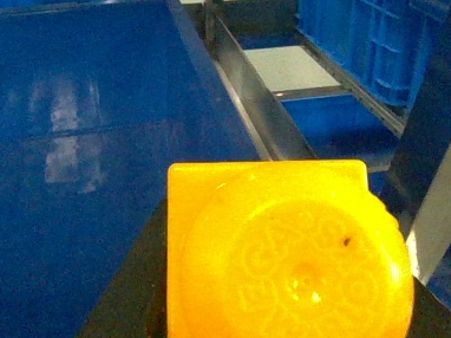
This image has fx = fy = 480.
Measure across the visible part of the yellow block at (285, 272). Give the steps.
Physical size ≈ 3.5 cm
Edges: (167, 272), (411, 272)
Size in pixels = 411 − 167 = 244 px
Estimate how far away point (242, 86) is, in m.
0.790
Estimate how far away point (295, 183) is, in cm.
6.7
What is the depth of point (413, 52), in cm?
64.6
